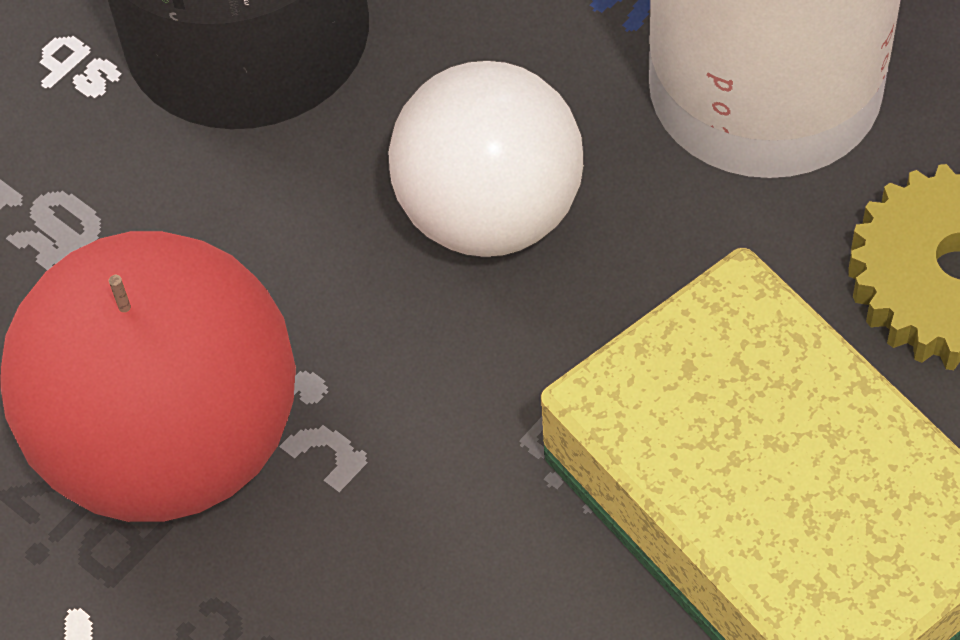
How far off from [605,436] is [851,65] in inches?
4.02

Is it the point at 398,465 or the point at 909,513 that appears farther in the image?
the point at 398,465

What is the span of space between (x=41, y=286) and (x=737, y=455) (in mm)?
144

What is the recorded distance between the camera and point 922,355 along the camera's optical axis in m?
0.49

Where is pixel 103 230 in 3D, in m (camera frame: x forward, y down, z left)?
(0.520, -0.021, 0.087)

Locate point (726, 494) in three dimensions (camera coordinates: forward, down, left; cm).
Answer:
(44.6, 3.4, -4.9)

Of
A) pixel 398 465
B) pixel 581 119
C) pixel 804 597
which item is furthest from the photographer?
pixel 581 119

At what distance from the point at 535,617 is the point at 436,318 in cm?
7.5

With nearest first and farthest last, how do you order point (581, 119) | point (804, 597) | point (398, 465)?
point (804, 597) → point (398, 465) → point (581, 119)

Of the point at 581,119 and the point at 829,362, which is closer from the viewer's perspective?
the point at 829,362

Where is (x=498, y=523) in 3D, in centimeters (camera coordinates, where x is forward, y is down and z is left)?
(47.7, 4.3, -0.4)

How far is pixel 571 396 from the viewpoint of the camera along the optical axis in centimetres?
45.9

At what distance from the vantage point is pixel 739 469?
1.473 ft

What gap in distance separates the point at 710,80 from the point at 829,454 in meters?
0.09

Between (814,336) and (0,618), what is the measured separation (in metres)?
0.18

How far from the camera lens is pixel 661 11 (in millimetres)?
495

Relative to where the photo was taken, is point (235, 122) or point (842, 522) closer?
point (842, 522)

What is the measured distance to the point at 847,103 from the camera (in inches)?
19.75

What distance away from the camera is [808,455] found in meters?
0.45

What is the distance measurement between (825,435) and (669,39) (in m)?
0.10

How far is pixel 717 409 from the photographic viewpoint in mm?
456

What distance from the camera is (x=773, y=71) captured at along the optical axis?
48.4cm

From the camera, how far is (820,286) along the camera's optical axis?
503 millimetres
